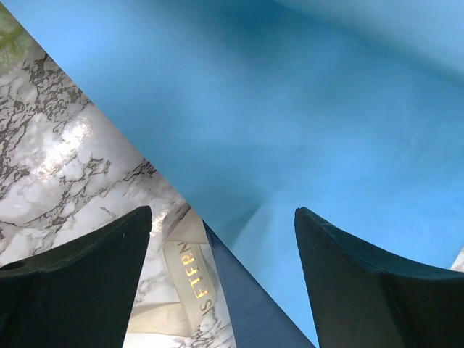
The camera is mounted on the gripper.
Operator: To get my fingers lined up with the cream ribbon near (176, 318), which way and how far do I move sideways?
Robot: For the cream ribbon near (176, 318): 1.5in left.
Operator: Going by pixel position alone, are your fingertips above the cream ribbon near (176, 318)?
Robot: Yes.
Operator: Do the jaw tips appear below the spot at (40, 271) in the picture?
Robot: No.
